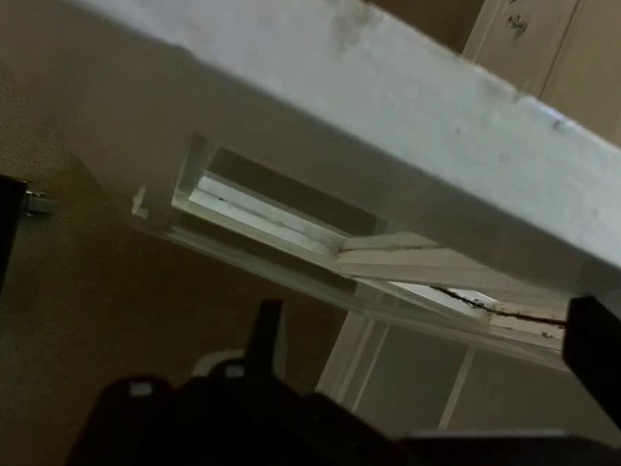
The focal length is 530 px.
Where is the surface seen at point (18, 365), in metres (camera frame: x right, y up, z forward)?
(-0.512, -0.233, 0.939)

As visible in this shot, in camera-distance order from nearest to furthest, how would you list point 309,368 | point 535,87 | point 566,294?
point 566,294 → point 535,87 → point 309,368

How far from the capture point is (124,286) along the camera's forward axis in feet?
3.260

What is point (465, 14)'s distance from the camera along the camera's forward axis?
1.211 metres

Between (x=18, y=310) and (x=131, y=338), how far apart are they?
19.4 centimetres

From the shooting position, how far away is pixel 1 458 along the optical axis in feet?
3.036

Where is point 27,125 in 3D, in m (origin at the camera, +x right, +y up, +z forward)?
(-0.505, 0.192, 0.965)

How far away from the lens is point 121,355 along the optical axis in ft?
3.235

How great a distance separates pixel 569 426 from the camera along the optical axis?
52.3 centimetres

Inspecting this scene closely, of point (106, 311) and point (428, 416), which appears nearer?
point (428, 416)

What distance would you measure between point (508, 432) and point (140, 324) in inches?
38.65

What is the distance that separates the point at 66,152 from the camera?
38.67 inches

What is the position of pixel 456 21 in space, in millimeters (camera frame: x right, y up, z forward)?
(336, 484, 1205)

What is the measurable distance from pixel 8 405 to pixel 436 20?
1156mm

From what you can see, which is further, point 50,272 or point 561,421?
point 50,272

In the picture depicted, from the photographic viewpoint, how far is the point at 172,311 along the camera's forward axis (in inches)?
39.94

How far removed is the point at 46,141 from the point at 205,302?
1.344ft

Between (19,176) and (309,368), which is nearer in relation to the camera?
(19,176)

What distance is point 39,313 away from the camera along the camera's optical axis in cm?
95.3

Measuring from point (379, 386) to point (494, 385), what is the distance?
0.270 meters

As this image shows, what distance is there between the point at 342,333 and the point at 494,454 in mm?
1018

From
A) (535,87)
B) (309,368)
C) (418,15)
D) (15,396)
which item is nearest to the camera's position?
(535,87)

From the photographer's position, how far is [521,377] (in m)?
0.621
